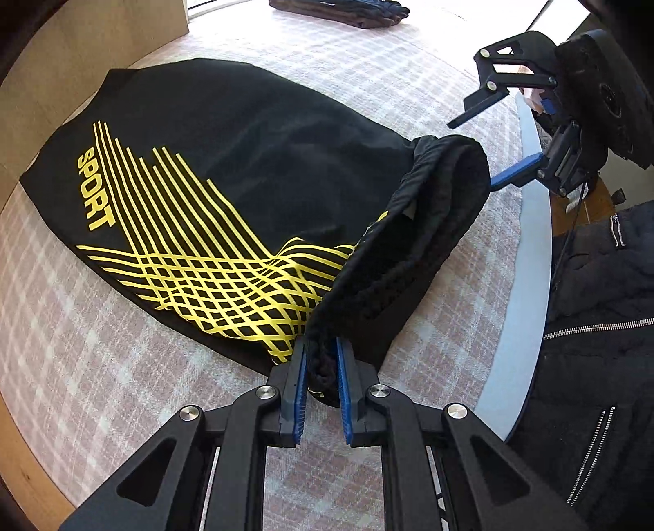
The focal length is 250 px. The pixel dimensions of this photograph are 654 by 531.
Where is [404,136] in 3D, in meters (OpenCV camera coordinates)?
(0.081, -0.142, 0.213)

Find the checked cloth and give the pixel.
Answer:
(368, 56)

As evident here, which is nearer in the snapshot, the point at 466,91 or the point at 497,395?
the point at 497,395

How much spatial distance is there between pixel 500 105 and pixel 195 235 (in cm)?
55.2

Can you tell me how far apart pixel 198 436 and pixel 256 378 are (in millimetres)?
82

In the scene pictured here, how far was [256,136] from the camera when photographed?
0.18 metres

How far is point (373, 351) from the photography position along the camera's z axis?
156 mm

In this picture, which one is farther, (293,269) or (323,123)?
(323,123)

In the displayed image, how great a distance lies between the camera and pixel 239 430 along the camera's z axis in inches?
2.43

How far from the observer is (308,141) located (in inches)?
7.33

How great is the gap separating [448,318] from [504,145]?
29.3 centimetres

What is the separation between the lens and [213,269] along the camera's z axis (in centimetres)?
14.6

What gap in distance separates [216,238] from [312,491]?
0.607 feet

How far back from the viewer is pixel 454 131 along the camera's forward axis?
0.773 ft

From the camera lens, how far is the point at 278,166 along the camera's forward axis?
0.18 metres

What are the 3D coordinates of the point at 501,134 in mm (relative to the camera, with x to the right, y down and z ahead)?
(273, -223, 268)

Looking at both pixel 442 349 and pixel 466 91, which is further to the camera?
pixel 466 91

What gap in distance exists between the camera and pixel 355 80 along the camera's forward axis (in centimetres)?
22.9
